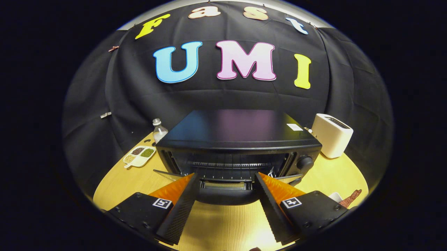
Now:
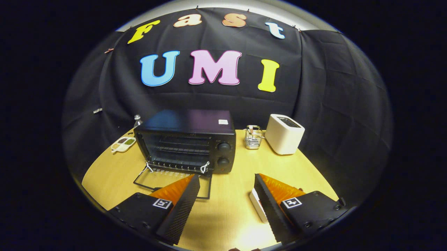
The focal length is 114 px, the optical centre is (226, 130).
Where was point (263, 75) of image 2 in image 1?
[298, 70]
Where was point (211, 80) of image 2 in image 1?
[245, 74]
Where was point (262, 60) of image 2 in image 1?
[295, 55]
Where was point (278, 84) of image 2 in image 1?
[312, 80]
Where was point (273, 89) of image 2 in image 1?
[308, 86]
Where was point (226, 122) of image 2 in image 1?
[299, 128]
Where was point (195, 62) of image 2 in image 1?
[223, 54]
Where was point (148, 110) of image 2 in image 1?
[168, 111]
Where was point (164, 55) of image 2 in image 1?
[183, 46]
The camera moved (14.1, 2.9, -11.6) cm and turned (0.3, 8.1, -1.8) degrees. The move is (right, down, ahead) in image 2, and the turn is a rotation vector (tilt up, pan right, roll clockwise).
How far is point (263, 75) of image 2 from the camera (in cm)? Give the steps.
In image 1: (298, 70)
Lens distortion: too large to triangulate
Estimated depth ≈ 75.8 cm
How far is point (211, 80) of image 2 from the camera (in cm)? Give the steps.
In image 1: (245, 74)
Lens distortion: too large to triangulate
Estimated depth ≈ 73.2 cm
